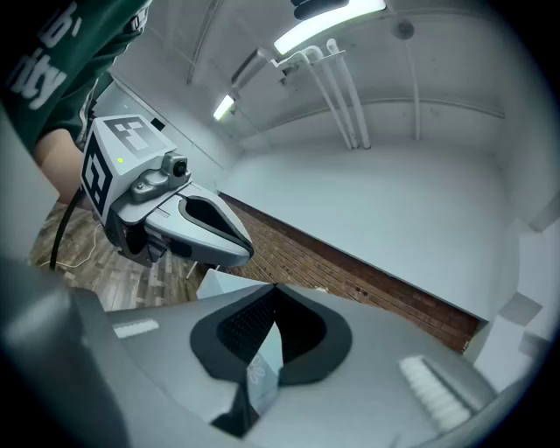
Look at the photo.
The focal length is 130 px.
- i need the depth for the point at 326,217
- Its depth is about 144.2 cm.
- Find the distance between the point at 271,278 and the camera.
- The depth is 162.8 cm.
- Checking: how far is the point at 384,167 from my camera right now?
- It's about 126.9 cm away.
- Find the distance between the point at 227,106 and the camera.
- Around 241.7 cm.
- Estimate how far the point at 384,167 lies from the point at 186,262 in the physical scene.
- Around 333.3 cm, point to point.
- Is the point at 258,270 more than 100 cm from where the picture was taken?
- Yes.
